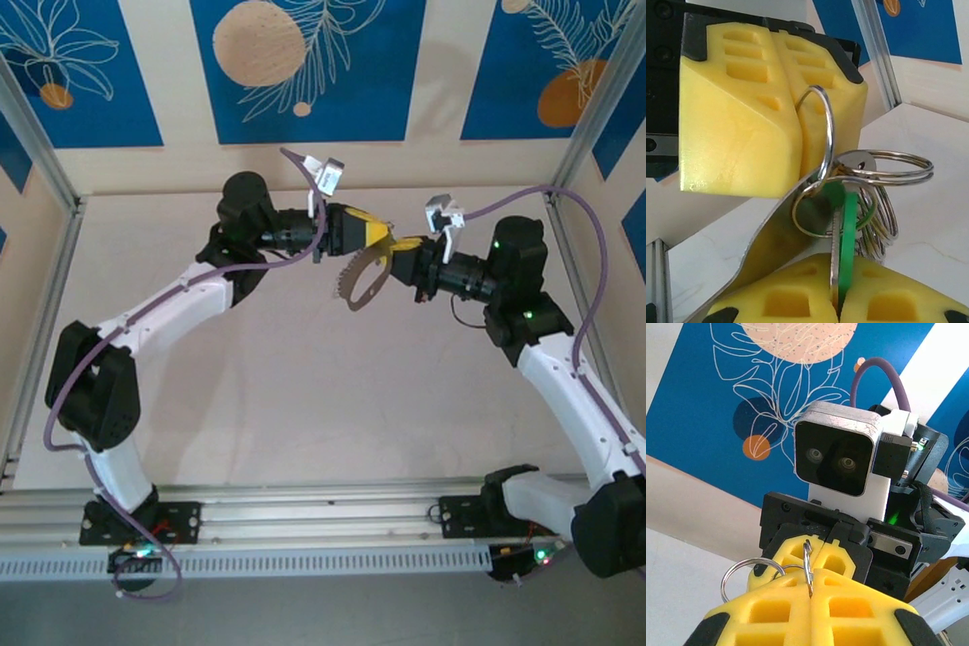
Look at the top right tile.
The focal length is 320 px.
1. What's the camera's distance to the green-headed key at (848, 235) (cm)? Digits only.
6.9
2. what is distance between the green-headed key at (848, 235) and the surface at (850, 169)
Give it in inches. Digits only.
0.6
